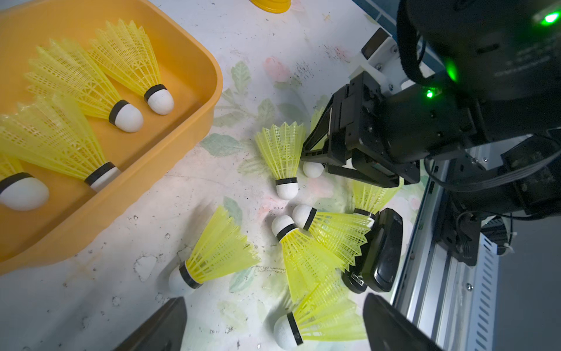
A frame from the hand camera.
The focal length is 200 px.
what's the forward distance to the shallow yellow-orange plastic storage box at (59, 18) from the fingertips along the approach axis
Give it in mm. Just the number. 156
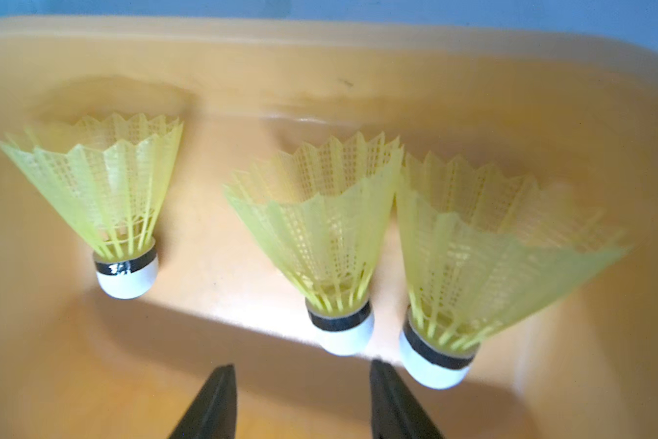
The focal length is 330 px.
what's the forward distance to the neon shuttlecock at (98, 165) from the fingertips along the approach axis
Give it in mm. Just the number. 50
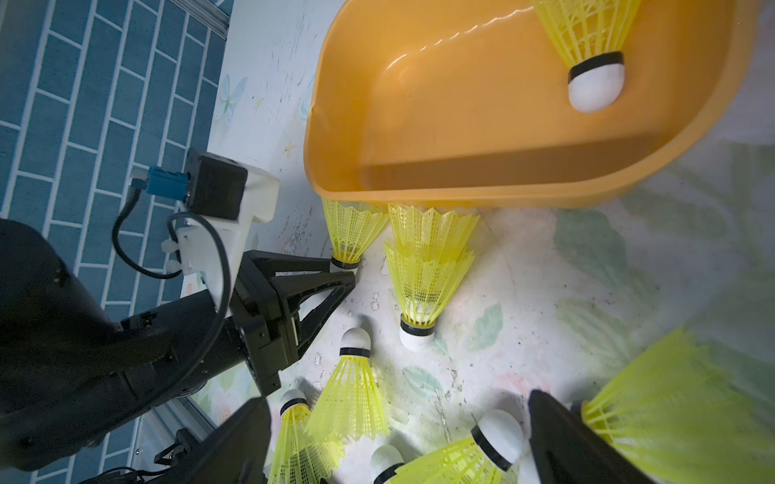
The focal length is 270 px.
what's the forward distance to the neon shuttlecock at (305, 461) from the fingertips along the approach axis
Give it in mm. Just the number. 79
